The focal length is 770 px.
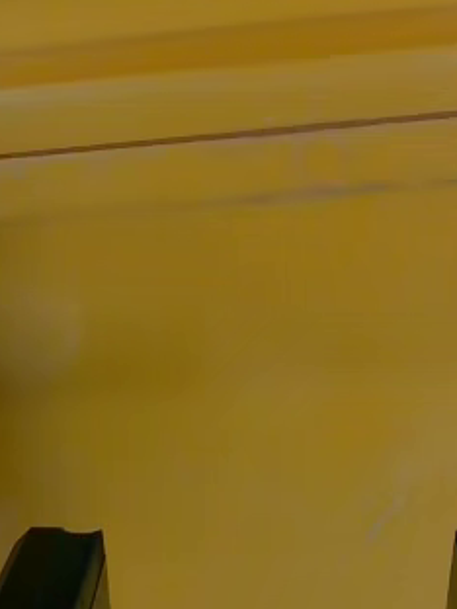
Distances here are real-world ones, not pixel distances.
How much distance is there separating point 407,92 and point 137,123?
0.062 metres

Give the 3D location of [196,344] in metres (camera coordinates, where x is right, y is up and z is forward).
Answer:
(-0.011, -0.013, 0.268)

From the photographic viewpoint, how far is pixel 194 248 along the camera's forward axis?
254 millimetres

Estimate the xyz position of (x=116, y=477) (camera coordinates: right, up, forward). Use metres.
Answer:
(-0.040, -0.060, 0.292)

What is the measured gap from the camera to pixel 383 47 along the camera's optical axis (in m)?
0.171

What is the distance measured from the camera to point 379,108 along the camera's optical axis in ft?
0.551

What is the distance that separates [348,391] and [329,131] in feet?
0.400

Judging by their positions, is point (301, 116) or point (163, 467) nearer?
point (301, 116)

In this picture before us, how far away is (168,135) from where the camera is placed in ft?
0.573

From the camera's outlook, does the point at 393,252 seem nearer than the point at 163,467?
Yes

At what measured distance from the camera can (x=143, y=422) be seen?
0.925ft

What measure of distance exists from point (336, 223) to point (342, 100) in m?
0.081

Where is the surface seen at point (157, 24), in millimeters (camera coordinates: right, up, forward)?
(-22, 84, 225)

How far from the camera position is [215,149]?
6.89 inches

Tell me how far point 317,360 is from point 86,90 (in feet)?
0.431

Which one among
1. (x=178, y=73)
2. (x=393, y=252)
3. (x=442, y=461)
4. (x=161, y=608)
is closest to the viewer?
(x=178, y=73)

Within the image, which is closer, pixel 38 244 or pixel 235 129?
pixel 235 129

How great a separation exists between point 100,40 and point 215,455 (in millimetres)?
148

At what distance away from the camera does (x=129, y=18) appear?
225 millimetres

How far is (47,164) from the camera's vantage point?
0.590ft

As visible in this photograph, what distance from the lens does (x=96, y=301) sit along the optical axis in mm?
265

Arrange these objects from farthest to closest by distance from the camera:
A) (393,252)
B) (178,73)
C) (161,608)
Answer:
(161,608) → (393,252) → (178,73)

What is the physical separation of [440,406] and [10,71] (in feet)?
0.579
